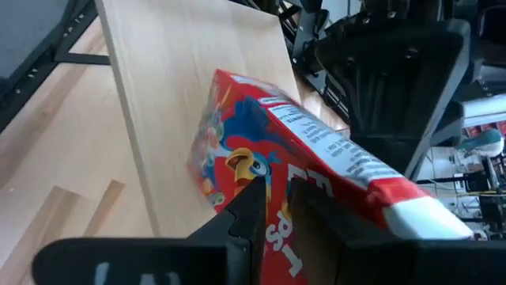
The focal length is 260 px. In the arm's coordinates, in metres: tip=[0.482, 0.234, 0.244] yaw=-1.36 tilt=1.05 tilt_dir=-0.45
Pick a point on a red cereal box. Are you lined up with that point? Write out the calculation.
Red cereal box: pixel (262, 138)
Spot straight below the gripper: (95, 223)
Error right in the picture ≈ -0.010 m, after correcting for the viewing angle (in raw pixels, the point is right of the landing spot)
Error up in the picture ≈ 0.020 m
Picture right, in the arm's axes = (cos(yaw), sin(yaw)) = (cos(-1.36), sin(-1.36)) = (0.209, -0.978)
Picture up, in the arm's axes = (-sin(yaw), cos(yaw)) = (0.978, 0.209)
Move = error right · picture right + error up · picture up = -0.010 · (0.209, -0.978) + 0.020 · (0.978, 0.209) = (0.017, 0.014) m
Goal = tip + move = (0.482, 0.234) + (0.017, 0.014) = (0.499, 0.248) m
Distance to move = √(0.017² + 0.014²) = 0.022 m
Lined up (within 0.02 m)? 0.022 ≥ 0.02, so no
